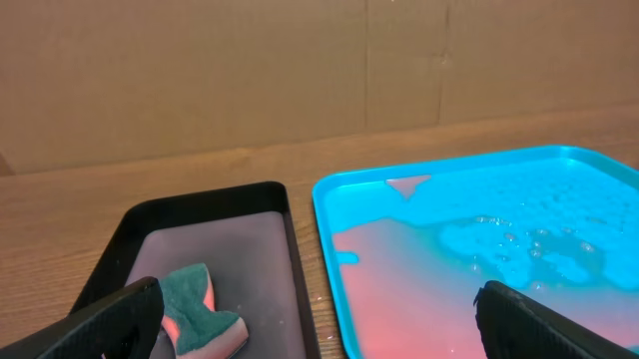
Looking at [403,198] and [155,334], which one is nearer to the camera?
[155,334]

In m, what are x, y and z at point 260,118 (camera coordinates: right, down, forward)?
(-0.111, -0.114, 0.588)

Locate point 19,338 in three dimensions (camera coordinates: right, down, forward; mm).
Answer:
(-264, 138, 282)

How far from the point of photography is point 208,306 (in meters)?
0.277

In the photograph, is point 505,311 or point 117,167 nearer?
point 505,311

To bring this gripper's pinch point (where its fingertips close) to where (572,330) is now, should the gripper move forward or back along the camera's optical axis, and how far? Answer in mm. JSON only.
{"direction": "back", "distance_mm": 30}

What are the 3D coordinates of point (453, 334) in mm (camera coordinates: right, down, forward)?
(104, 121, 253)

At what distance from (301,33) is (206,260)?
0.386m

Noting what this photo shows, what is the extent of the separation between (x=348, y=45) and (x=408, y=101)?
0.506ft

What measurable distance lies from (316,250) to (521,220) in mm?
235

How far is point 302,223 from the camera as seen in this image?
39.4 cm

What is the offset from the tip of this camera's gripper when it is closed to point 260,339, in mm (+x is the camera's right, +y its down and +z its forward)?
(-49, 96, 168)

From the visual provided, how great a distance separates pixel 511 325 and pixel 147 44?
1.946 feet

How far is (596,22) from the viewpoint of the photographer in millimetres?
583

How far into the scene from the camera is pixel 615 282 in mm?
283

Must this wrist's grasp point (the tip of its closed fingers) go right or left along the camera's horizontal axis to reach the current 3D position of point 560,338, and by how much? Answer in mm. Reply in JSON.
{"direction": "right", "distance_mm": 49}

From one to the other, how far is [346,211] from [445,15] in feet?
1.287

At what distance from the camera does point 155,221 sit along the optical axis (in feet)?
1.280

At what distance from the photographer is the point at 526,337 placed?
0.074 meters

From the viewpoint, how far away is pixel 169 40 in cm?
51.0

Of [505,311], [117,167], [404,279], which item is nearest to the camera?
[505,311]

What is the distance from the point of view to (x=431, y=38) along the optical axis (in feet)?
1.834

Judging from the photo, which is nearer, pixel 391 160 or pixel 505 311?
pixel 505 311

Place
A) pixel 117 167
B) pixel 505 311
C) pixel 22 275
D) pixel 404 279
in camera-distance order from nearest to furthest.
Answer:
pixel 505 311
pixel 404 279
pixel 22 275
pixel 117 167

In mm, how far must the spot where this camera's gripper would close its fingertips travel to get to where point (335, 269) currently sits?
229

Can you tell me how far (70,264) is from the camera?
1.180 feet

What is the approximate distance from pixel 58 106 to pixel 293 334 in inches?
21.86
